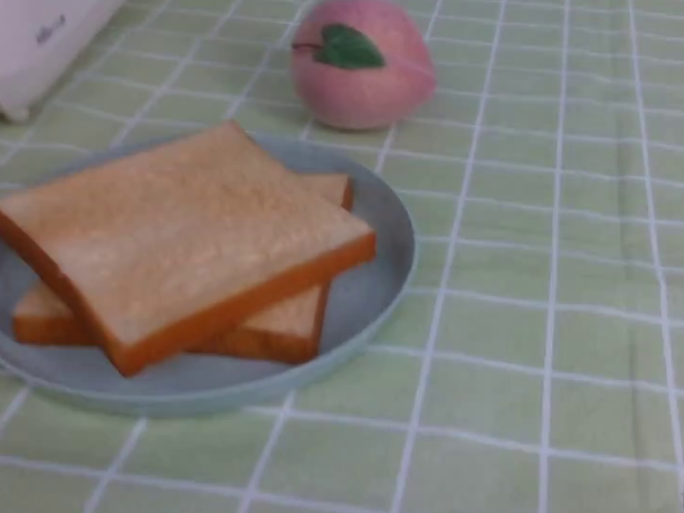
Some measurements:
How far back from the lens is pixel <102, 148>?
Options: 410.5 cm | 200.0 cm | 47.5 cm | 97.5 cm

47.5 cm

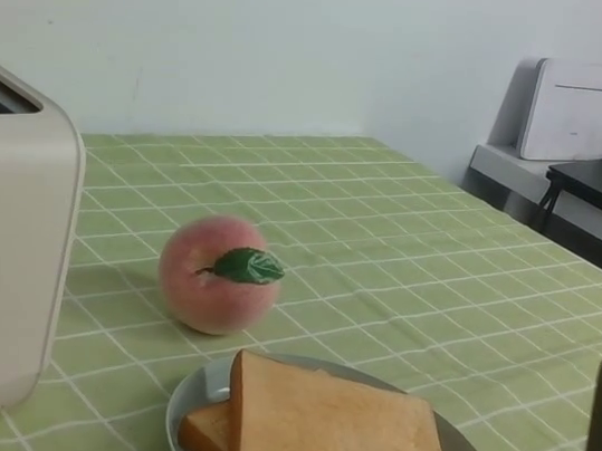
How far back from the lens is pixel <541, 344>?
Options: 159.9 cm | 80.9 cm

80.9 cm

